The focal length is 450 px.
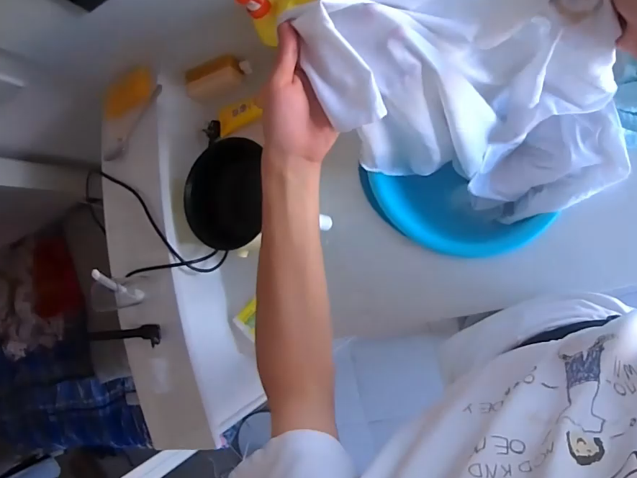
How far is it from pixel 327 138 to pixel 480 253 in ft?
1.566

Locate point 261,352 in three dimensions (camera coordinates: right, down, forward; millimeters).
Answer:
(-58, 105, 416)

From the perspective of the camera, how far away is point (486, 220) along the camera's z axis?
0.748 meters

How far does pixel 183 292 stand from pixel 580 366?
1.941 ft

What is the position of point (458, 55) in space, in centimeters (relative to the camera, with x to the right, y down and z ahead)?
(13.9, -20.4, 43.8)

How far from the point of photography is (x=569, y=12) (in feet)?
1.148

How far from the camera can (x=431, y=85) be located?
1.339ft

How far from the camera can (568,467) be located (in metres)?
0.214

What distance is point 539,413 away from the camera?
0.283 meters

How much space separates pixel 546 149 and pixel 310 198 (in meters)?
0.442

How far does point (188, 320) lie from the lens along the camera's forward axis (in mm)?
697

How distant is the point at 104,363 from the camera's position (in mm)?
1519

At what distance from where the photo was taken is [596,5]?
328mm

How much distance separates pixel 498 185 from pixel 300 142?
450 millimetres

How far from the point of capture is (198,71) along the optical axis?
2.566 feet

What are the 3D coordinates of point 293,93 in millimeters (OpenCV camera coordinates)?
(-27, -121, 361)

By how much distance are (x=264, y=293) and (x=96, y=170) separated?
0.564 m
